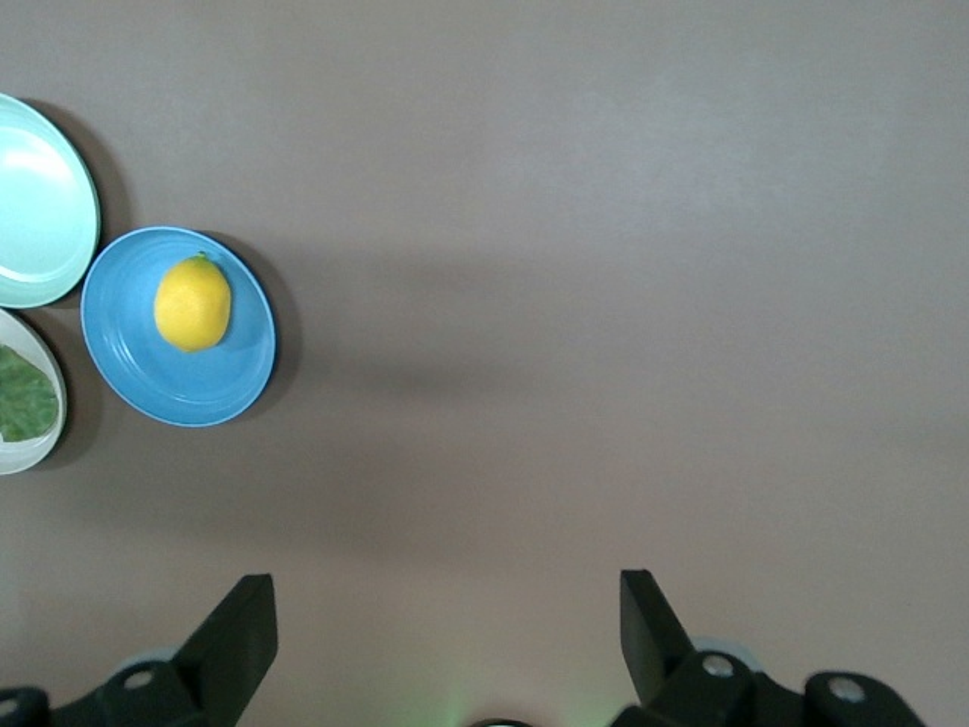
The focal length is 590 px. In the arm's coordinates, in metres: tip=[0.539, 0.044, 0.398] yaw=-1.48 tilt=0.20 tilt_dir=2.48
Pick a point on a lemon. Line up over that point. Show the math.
Lemon: pixel (191, 302)
Going straight down, the gripper lands at: (529, 320)
Error right in the picture ≈ -0.295 m
Error up in the picture ≈ 0.026 m
Picture right, in the arm's axes = (cos(yaw), sin(yaw)) = (cos(-1.48), sin(-1.48)) = (0.091, -0.996)
Picture up, in the arm's axes = (-sin(yaw), cos(yaw)) = (0.996, 0.091)
Move = error right · picture right + error up · picture up = -0.295 · (0.091, -0.996) + 0.026 · (0.996, 0.091) = (-0.001, 0.296) m
Target = tip + move = (0.539, 0.044) + (-0.001, 0.296) = (0.538, 0.340) m
Length of the move = √((-0.001)² + 0.296²) = 0.296 m
Lined up before the move (within 0.02 m)? 0.296 ≥ 0.02, so no
